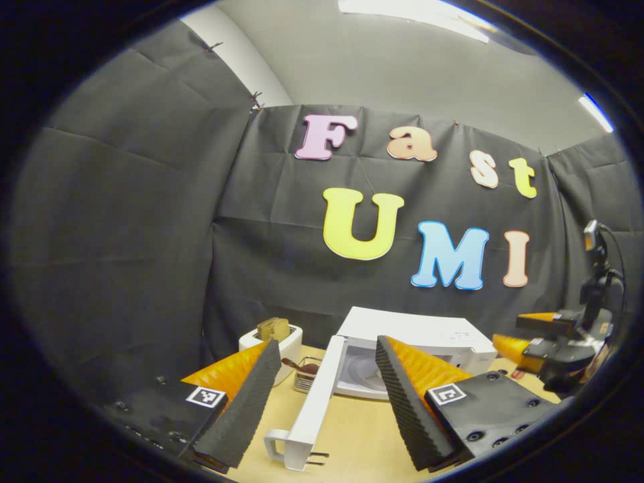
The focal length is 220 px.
What's the distance from my viewpoint to the spot at [440, 168]?
Close to 87.5 cm.
Determine whether the microwave oven at [414, 327] is located at a distance greater than 100 cm from the camera.
Nope
Give the depth of the spot at [414, 323] relative to the camera.
Roughly 56.1 cm.
Can you tell me which is farther away, the spot at [242, 310] or the spot at [300, 128]?
The spot at [300, 128] is further away.
What's the additional depth of the spot at [250, 121] compared with the spot at [206, 343]?
The gap is 16.1 cm.
Distance from the microwave oven at [414, 327] to the spot at [250, 121]?
Approximately 139.5 cm.
Is it more than 200 cm from the camera to the spot at [239, 112]?
Nope
I need the actual distance from the spot at [300, 128] to the spot at [414, 323], not the on-screen one.
Approximately 115.2 cm.
